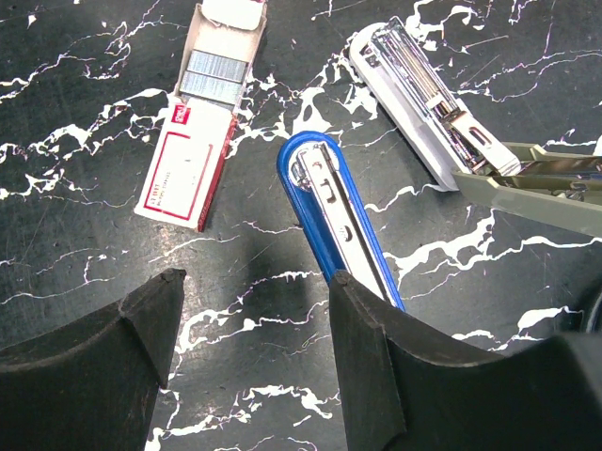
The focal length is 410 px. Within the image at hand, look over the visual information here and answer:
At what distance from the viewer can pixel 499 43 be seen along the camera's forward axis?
246mm

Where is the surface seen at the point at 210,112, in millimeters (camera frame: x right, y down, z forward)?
(-48, -60, 213)

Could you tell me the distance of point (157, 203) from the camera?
8.14 inches

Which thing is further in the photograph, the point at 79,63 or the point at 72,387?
the point at 79,63

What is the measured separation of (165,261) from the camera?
23.1 centimetres

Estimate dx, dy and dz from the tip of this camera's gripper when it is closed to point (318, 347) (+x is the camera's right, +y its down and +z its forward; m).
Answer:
(0.027, 0.051, 0.087)

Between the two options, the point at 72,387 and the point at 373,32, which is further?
the point at 373,32

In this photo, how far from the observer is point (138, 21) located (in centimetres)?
23.3

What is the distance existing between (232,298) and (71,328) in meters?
0.148

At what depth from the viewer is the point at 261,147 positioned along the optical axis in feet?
0.773

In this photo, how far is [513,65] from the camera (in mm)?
246

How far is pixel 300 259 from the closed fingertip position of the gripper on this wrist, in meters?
0.089

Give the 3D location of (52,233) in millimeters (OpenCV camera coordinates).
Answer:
(-145, 5, 227)

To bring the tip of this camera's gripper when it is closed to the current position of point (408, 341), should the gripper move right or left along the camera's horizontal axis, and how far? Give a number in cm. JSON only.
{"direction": "right", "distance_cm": 3.9}

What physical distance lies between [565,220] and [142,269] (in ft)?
0.676

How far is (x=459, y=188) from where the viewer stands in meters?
0.225

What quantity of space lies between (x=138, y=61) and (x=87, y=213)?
94mm

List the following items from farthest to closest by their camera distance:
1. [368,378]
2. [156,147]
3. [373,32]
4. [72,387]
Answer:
[373,32] → [156,147] → [368,378] → [72,387]

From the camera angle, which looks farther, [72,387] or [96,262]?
[96,262]

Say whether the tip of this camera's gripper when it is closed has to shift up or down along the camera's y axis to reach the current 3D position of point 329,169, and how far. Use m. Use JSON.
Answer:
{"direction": "up", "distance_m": 0.047}

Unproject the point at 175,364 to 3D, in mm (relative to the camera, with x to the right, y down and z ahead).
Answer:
(-73, 80, 230)

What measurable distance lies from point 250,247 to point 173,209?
50mm

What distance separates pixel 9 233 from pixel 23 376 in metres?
0.219

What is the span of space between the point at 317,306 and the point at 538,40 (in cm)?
20.2

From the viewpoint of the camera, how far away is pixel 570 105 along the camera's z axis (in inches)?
9.75

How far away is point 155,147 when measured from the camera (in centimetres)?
23.2

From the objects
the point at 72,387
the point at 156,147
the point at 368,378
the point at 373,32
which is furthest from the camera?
the point at 373,32
